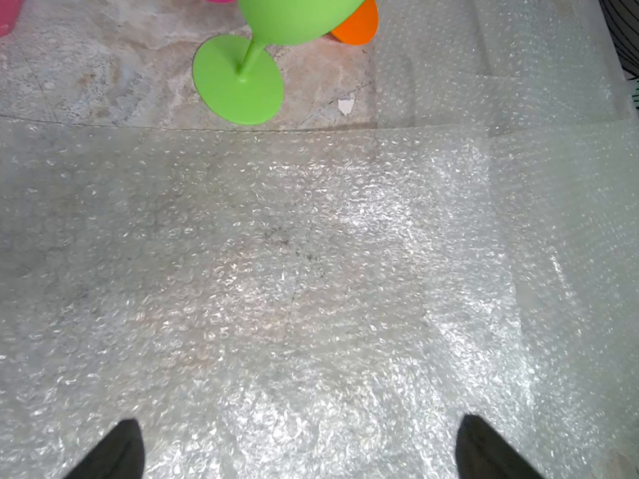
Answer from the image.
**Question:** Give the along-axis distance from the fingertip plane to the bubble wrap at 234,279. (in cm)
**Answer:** roughly 15.1 centimeters

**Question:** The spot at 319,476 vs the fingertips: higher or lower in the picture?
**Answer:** lower

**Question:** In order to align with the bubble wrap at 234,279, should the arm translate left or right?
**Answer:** left

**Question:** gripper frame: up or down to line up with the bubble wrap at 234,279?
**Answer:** down

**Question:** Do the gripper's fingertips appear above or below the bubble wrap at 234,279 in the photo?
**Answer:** below

